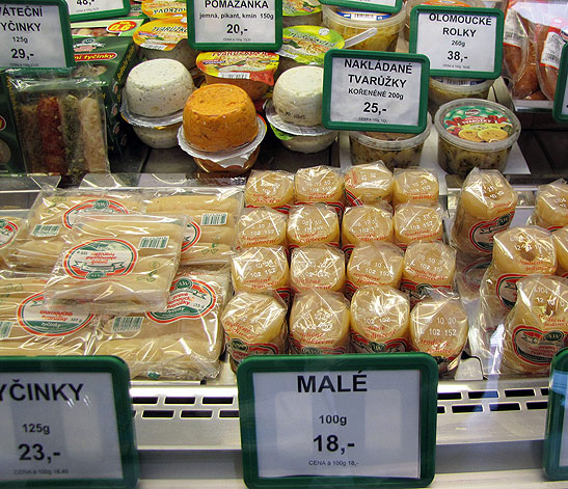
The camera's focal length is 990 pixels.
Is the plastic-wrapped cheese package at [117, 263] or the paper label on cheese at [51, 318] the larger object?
the plastic-wrapped cheese package
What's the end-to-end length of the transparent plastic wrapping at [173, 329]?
~14.4 centimetres
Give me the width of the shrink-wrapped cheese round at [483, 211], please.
~5.7 centimetres
